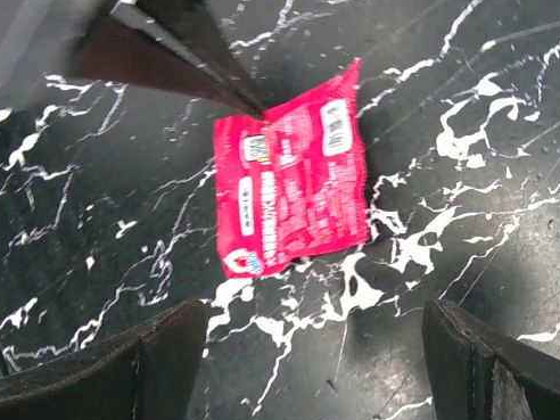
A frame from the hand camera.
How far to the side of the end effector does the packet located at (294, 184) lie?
left 1.1 cm
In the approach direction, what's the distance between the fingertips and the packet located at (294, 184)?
7.3 cm
